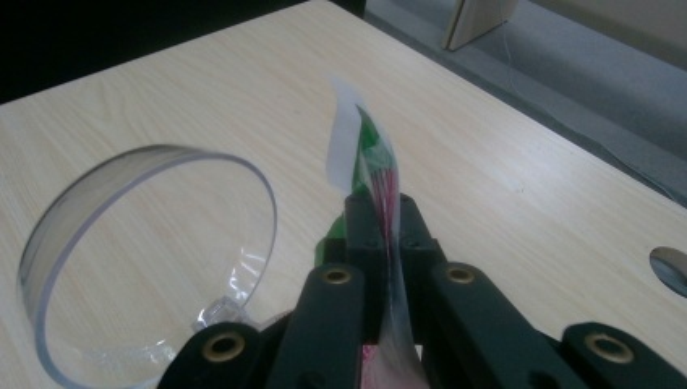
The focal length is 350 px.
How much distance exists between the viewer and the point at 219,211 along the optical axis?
0.960 feet

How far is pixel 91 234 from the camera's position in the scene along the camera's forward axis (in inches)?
10.61

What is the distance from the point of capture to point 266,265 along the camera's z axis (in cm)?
26.8

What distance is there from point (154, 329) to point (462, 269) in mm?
232

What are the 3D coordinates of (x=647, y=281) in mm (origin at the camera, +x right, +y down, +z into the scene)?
(254, 72, 292)

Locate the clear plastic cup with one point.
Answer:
(145,260)

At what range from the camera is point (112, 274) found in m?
0.252

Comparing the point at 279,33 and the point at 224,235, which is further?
the point at 279,33

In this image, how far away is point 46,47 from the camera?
478 millimetres

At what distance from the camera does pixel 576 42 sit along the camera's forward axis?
1.842 m

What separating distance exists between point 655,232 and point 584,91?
1.585 meters

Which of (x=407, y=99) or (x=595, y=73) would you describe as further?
(x=595, y=73)

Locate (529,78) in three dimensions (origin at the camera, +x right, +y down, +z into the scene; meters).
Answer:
(0.852, -0.531, 1.605)

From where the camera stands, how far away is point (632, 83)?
5.464 feet

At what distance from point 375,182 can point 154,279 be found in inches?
8.41

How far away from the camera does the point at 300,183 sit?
317 millimetres

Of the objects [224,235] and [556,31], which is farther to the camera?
[556,31]

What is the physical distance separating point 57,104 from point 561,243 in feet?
1.617
